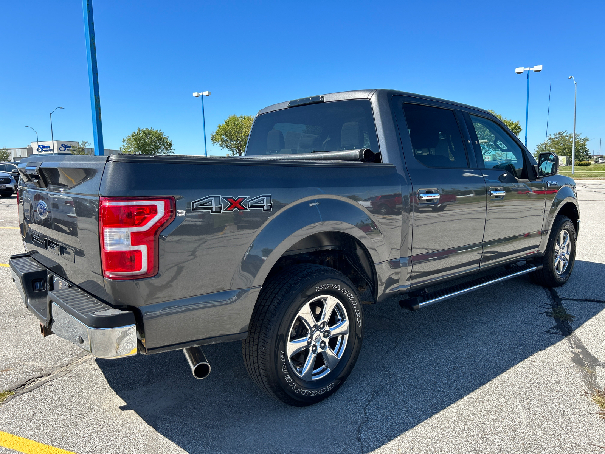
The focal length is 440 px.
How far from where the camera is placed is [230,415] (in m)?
2.61

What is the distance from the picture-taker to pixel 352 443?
2352mm

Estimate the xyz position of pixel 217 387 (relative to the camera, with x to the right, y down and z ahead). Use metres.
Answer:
(-0.57, 1.08, 2.94)

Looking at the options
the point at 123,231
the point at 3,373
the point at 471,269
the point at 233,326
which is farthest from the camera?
the point at 471,269

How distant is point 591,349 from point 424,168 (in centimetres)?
200

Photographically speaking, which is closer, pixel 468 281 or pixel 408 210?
pixel 408 210

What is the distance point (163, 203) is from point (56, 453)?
143cm

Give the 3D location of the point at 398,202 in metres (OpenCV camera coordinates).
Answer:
(0.67, -0.17, 3.06)

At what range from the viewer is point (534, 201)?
4.45m

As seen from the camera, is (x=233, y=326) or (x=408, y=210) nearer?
(x=233, y=326)

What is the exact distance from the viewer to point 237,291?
90.4 inches

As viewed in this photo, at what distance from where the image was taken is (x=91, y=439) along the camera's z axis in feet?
7.76

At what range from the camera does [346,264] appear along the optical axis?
3.23 m

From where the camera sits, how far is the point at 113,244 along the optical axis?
6.55 ft

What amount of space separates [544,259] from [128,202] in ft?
15.4

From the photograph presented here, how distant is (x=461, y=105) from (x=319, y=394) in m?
2.85

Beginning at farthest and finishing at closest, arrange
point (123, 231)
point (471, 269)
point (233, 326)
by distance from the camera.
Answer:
point (471, 269) → point (233, 326) → point (123, 231)

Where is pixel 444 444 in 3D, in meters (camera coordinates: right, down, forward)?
(0.75, 1.16, 2.33)

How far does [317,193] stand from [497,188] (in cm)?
210

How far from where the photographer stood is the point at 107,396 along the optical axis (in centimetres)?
282

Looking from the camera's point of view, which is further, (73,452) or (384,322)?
(384,322)

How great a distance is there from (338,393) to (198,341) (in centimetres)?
111

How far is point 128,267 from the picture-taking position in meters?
2.01
